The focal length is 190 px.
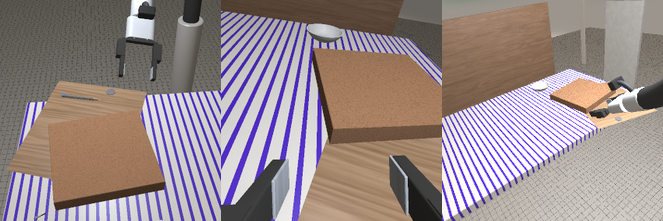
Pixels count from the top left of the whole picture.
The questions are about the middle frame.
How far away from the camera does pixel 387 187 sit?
216mm

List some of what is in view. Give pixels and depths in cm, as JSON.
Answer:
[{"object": "bowl", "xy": [324, 32], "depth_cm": 50.9}, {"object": "box", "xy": [384, 99], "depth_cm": 28.3}]

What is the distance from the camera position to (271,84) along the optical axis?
31.5 cm

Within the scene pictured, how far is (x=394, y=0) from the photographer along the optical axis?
68.6cm

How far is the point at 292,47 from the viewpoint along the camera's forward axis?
428mm

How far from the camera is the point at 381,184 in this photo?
0.218 m
